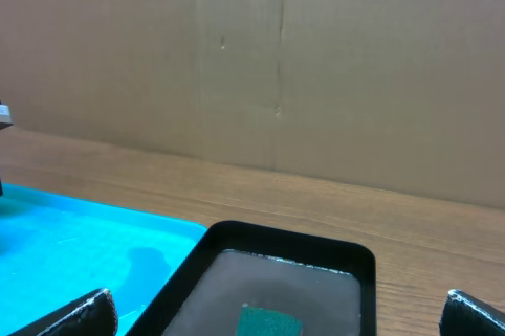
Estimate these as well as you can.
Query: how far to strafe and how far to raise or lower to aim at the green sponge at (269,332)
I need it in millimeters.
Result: 7 millimeters to the left; 164 millimeters down
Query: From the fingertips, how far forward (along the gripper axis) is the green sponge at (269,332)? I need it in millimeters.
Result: 138 millimeters
